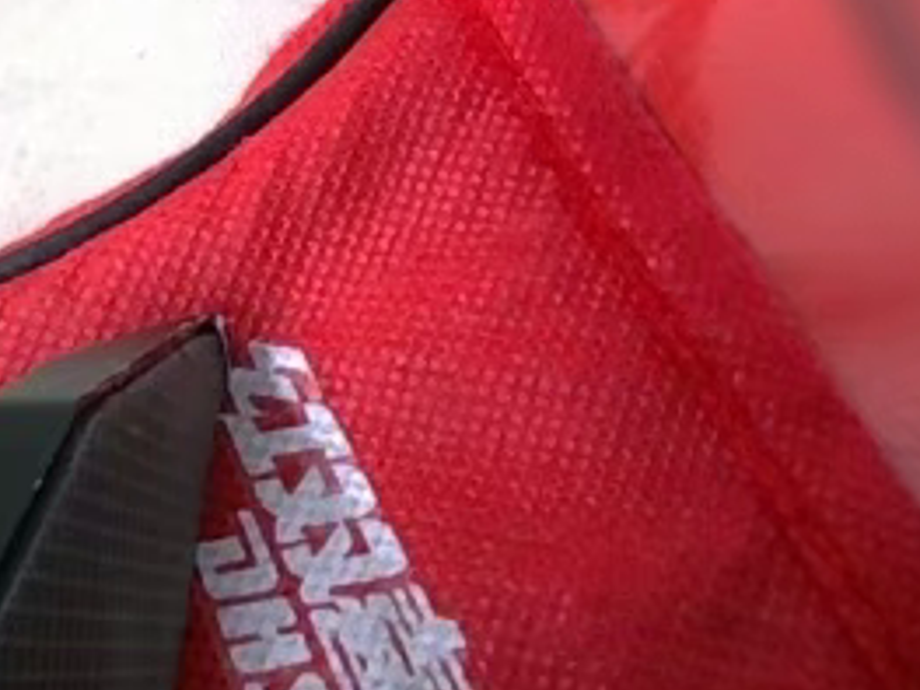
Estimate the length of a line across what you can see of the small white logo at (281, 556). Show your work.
Physical span ≈ 1.3 cm
Edges: (201, 582), (387, 523)
Span in pixels = √((387 - 201)² + (582 - 523)²) = 195 px
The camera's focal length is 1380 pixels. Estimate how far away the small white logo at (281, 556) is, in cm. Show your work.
Depth = focal length × physical span / span in pixels = 1380 × 1.3 / 195 = 9.2 cm
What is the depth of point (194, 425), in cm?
9.3
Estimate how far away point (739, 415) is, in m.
0.097
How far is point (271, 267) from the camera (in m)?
0.108
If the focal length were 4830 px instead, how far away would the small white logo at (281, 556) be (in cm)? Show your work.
Depth = focal length × physical span / span in pixels = 4830 × 1.3 / 195 = 32.2 cm
